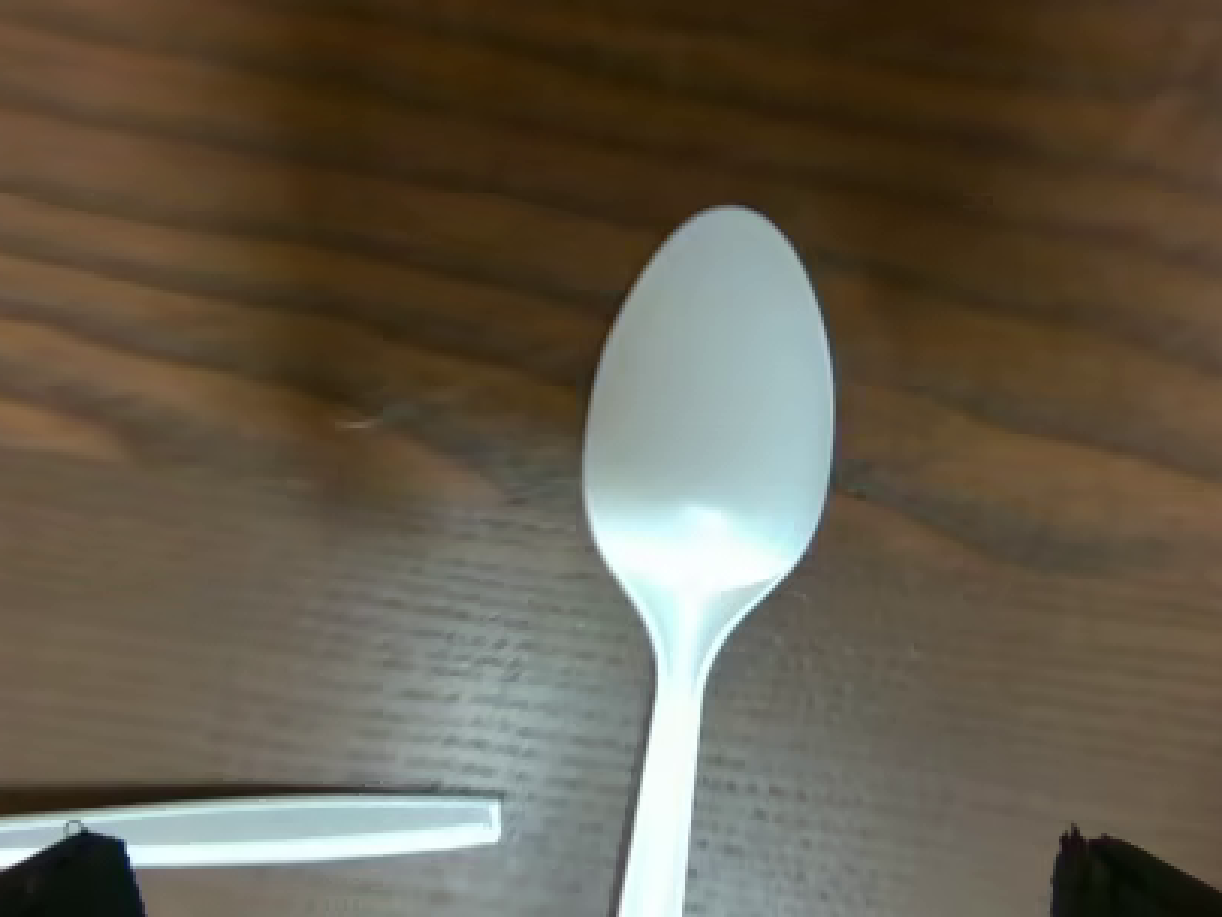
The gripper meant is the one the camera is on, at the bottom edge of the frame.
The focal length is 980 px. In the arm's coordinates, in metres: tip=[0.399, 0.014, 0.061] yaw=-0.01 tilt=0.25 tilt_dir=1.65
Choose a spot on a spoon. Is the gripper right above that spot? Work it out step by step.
Spoon: at (707, 441)
Where the gripper would land: (588, 661)
Offset right in the picture ≈ 0.019 m
Offset up in the picture ≈ 0.037 m
Picture right, in the arm's axes = (cos(yaw), sin(yaw)) = (cos(-0.01), sin(-0.01)) = (1.000, -0.010)
Picture up, in the arm's axes = (-sin(yaw), cos(yaw)) = (0.010, 1.000)
Move = offset right × picture right + offset up × picture up = 0.019 × (1.000, -0.010) + 0.037 × (0.010, 1.000) = (0.019, 0.037) m
New position = tip + move = (0.399, 0.014) + (0.019, 0.037) = (0.418, 0.051) m
Length of the move = √(0.019² + 0.037²) = 0.042 m
Lined up (within 0.02 m)? 0.042 ≥ 0.02, so no
